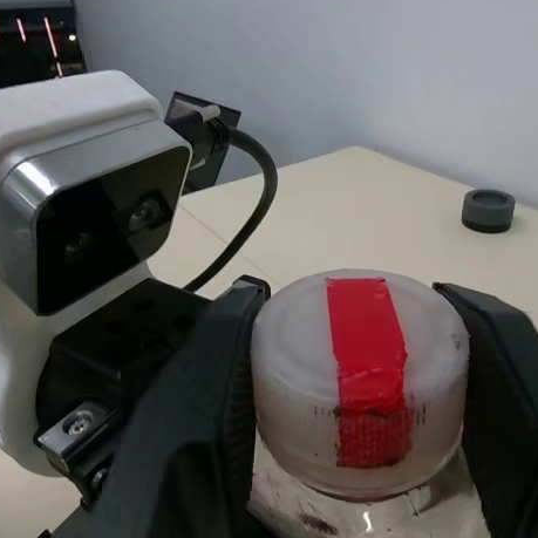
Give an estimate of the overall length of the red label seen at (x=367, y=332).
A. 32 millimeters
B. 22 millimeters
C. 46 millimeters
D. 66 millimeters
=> A
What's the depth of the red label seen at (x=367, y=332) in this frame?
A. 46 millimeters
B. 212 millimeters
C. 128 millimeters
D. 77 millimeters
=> D
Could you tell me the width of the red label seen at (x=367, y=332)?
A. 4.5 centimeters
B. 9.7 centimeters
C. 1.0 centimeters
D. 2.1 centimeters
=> C
